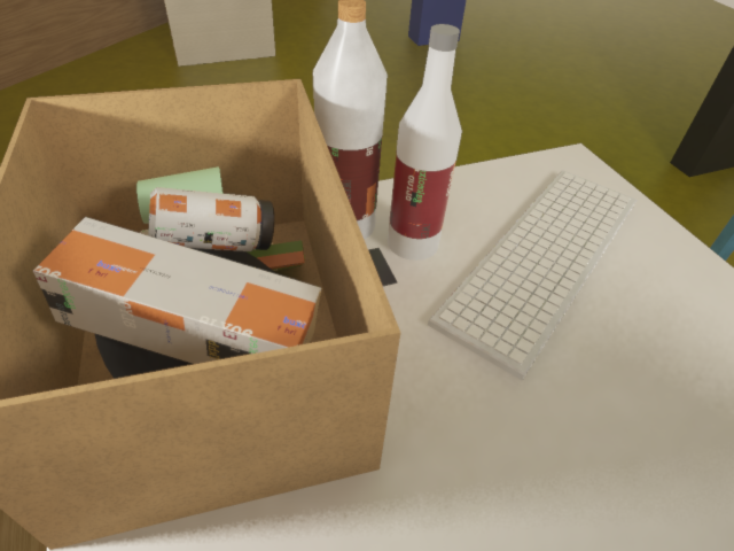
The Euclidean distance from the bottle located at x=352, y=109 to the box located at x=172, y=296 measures 31 centimeters.
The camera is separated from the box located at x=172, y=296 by 41 centimeters.
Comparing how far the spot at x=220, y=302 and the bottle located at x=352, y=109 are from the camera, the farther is the bottle located at x=352, y=109.
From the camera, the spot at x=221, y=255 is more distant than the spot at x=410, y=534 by 13 centimeters.
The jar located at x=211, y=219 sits 53 centimeters from the camera.
